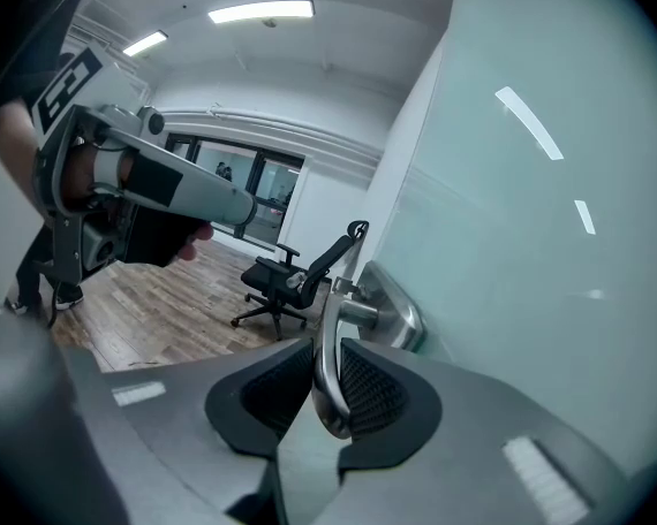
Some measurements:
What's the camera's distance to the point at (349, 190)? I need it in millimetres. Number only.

2160

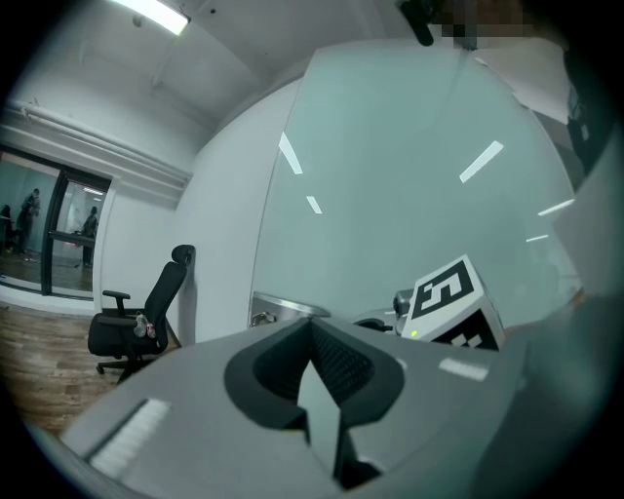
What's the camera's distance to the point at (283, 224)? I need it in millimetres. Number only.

372

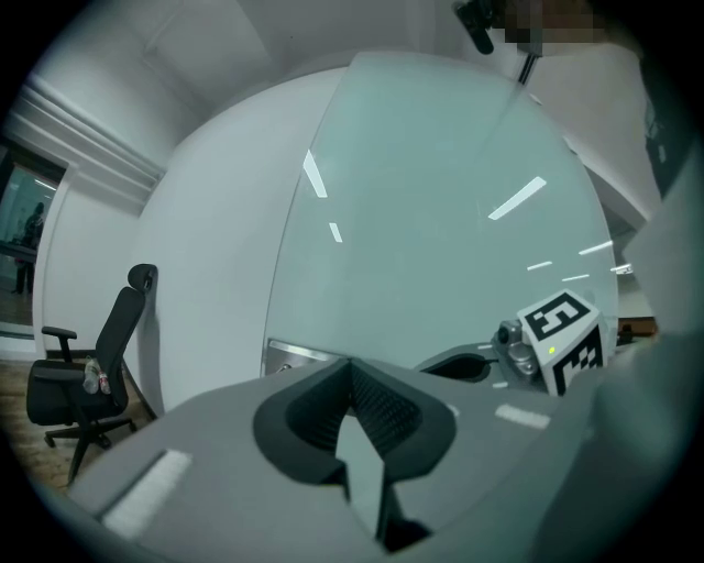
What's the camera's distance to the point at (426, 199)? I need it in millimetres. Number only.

242

